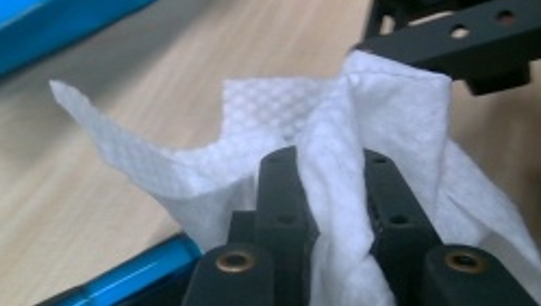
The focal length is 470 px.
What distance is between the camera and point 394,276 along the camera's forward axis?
2.87 inches

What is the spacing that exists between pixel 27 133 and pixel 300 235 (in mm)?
117

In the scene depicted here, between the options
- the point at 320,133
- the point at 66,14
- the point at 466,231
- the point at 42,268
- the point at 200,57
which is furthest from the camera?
the point at 200,57

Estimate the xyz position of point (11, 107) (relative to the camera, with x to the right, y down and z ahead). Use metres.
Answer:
(-0.086, -0.015, 0.157)

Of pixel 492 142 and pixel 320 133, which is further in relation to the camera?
pixel 492 142

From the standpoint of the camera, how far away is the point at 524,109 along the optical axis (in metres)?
0.181

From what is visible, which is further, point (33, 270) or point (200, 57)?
point (200, 57)

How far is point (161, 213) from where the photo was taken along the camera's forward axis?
0.143 m

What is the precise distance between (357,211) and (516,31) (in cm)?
5.9

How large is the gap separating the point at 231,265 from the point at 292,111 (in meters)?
0.069

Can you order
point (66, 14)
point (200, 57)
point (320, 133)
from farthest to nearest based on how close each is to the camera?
1. point (200, 57)
2. point (66, 14)
3. point (320, 133)

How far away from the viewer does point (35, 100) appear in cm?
16.0

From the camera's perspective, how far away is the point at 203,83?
171 millimetres

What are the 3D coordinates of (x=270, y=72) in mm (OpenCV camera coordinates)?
(0, -30, 178)

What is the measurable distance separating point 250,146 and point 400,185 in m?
0.053

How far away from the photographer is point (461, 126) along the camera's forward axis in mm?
172

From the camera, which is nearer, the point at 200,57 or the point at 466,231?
the point at 466,231

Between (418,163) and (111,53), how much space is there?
123 mm

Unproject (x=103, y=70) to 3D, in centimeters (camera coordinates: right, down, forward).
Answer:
(-6.0, -2.9, 17.0)

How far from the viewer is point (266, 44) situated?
18.5cm

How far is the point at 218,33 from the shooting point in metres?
0.186

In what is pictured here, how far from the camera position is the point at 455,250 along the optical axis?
0.067m

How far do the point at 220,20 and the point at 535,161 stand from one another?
0.130 metres
